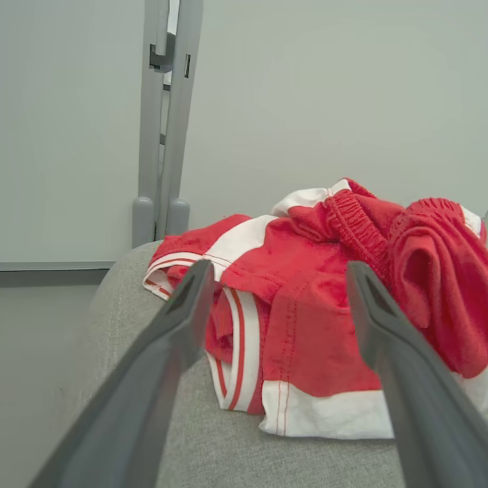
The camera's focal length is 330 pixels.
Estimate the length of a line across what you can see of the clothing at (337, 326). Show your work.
Physical size ≈ 17.3 cm
Opposite edges: (296, 192), (372, 437)
Size in pixels = √((372 - 296)² + (437 - 192)²) = 257 px
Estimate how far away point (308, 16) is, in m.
0.552
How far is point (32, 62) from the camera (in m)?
0.471
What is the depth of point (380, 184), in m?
0.818
